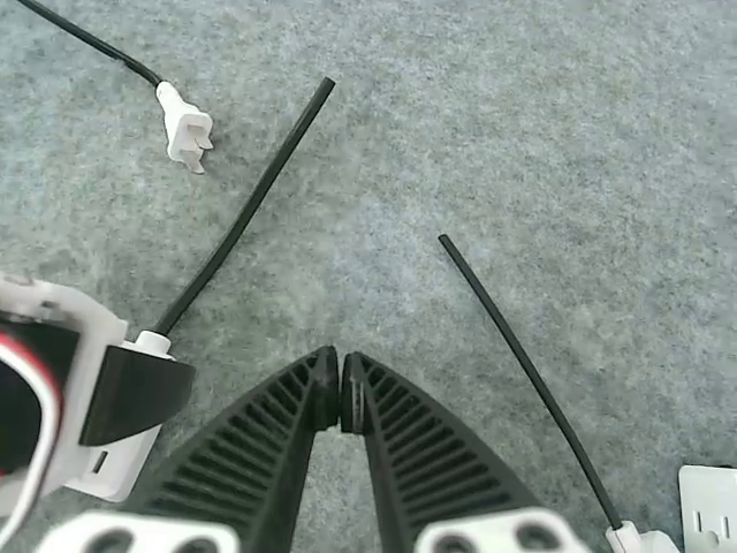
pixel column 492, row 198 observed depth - 10 in.
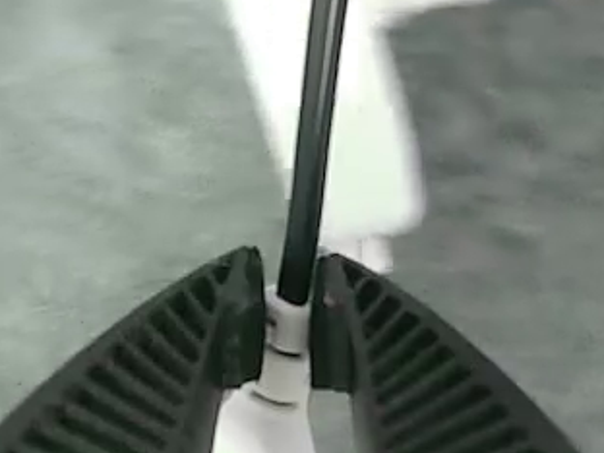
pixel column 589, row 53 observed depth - 6 in.
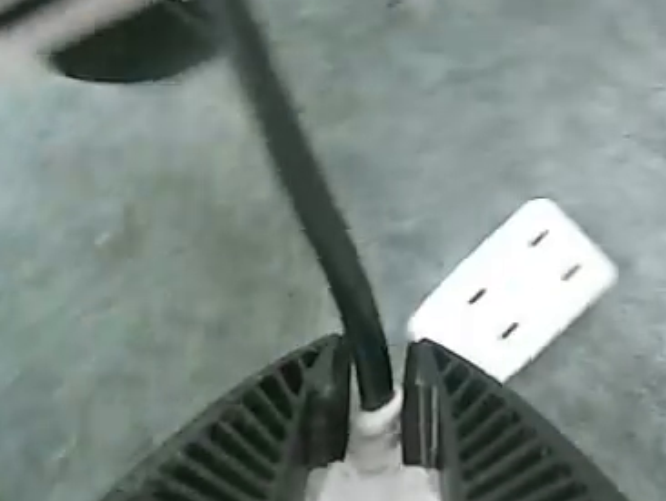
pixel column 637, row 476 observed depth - 8 in.
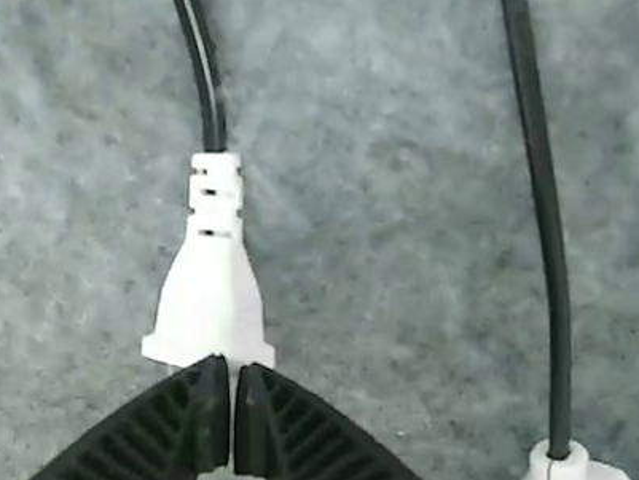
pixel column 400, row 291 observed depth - 6 in.
